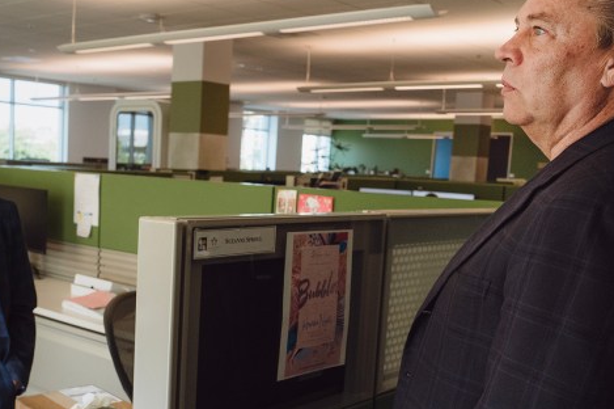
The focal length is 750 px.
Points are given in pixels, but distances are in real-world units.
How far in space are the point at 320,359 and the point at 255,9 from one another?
682 centimetres

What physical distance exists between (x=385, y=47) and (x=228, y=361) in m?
9.07

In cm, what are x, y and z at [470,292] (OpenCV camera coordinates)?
(20, 11, 94)

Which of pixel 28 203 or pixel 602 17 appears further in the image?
pixel 28 203

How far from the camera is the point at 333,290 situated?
1.35 metres

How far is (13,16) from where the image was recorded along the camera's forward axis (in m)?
8.61

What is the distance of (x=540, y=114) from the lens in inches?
38.6

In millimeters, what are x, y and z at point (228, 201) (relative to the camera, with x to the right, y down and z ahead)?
(-331, -13, 3142)

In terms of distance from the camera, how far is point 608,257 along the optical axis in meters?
0.82

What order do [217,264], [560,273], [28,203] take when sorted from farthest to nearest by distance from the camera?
[28,203], [217,264], [560,273]

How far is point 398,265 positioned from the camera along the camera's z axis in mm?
1558

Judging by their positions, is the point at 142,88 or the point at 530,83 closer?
the point at 530,83

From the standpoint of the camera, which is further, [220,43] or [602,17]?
[220,43]

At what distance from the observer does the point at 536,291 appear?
0.84m

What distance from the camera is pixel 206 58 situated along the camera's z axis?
9.79m

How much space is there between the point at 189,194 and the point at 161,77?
12005 millimetres

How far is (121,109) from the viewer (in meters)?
12.2

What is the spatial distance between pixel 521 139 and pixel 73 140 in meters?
10.2

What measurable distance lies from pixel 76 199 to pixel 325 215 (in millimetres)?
2710

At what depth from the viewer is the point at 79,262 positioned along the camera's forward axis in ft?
12.4

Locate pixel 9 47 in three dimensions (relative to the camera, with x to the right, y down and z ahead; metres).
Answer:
(-4.56, -2.41, 11.31)

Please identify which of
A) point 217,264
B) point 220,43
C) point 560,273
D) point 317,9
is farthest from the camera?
point 220,43

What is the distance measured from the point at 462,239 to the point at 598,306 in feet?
3.28
